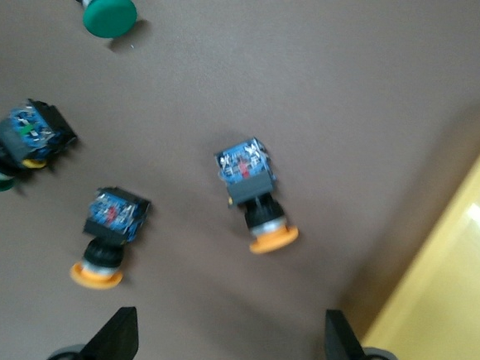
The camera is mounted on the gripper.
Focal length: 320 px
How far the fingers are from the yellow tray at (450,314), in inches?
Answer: 7.6
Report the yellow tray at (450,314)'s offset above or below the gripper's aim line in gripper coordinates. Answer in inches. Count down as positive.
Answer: 1.7
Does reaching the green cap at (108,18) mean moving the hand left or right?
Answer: left
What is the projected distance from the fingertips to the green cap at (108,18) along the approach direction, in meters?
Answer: 0.087
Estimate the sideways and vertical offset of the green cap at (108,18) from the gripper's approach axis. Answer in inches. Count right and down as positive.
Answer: -3.7, -7.1
